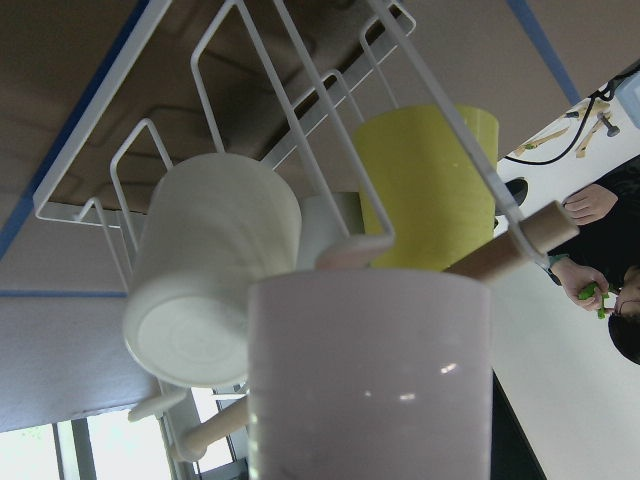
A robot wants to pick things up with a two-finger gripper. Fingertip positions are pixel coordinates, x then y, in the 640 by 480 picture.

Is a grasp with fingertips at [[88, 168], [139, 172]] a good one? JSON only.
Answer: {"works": true}

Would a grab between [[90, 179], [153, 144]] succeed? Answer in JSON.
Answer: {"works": true}

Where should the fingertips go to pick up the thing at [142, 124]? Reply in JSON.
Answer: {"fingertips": [[87, 162], [139, 164]]}

